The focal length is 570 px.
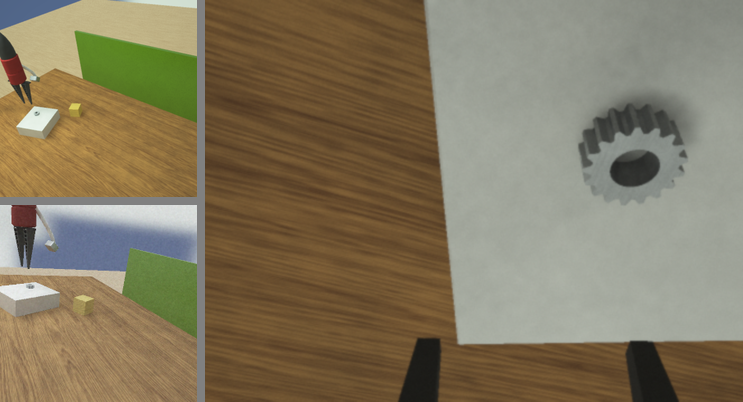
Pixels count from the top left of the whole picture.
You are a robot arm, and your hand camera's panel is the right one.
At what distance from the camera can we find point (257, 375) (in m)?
0.352

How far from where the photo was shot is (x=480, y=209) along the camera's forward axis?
0.576ft

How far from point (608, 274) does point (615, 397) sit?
206 mm

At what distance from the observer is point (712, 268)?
195mm

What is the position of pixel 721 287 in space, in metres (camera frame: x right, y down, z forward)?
(0.088, 0.031, 0.202)

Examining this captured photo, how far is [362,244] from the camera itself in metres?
0.267

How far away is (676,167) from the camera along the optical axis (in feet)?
0.490

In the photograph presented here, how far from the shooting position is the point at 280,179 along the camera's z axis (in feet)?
0.783

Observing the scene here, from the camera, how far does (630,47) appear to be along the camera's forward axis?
0.448ft

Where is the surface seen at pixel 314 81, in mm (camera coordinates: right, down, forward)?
(-57, -43, 206)

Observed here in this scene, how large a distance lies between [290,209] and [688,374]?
0.833ft

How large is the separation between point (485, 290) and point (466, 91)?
0.084 m

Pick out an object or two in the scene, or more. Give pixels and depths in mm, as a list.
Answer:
- box [681, 246]: 187 mm
- gear [640, 170]: 157 mm

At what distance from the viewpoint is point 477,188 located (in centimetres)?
17.0

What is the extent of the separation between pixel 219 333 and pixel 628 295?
0.755 ft
